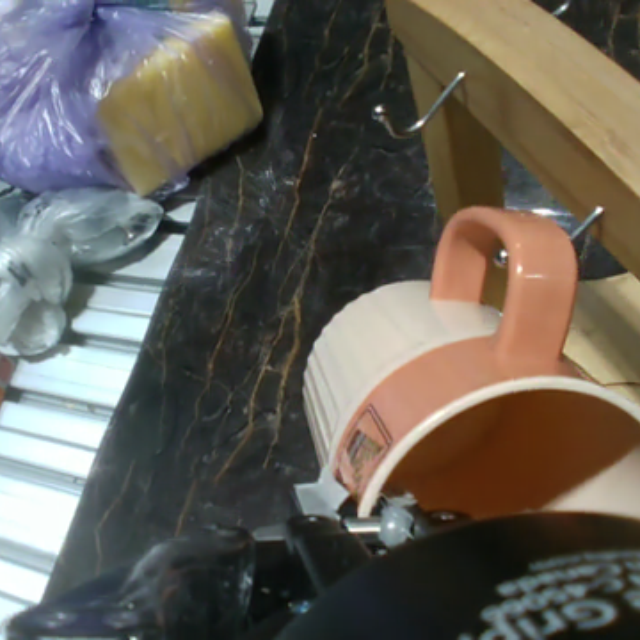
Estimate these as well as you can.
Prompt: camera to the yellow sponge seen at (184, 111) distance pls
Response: approximately 0.494 metres

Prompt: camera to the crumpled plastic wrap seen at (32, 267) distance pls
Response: approximately 0.486 metres

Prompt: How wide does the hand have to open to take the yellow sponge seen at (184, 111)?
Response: approximately 0.101 metres

